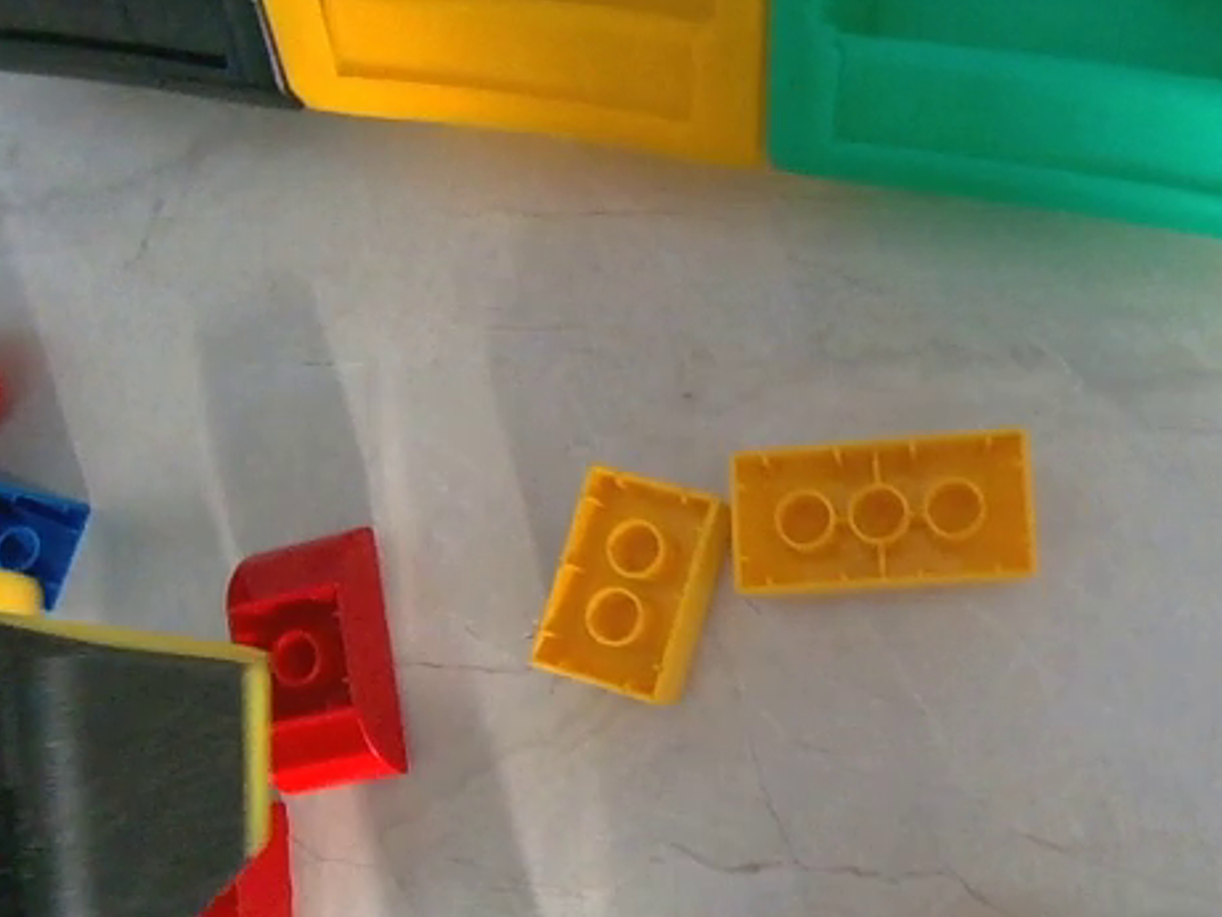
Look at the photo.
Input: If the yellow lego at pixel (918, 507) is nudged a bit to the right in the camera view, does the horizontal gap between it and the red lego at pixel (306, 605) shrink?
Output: no
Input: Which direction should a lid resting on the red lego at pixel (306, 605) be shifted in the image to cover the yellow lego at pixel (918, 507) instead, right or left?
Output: right
